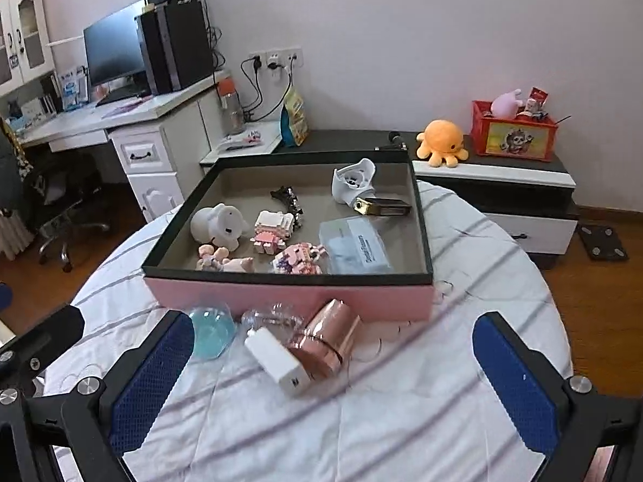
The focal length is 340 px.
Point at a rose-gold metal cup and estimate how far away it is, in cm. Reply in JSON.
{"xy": [323, 341], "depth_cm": 24.1}
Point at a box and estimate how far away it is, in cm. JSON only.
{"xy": [402, 295], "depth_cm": 26.9}
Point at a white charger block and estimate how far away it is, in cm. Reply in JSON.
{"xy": [275, 359], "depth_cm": 23.3}
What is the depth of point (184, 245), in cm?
37.3
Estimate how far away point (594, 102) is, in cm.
108.5
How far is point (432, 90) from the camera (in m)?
1.28
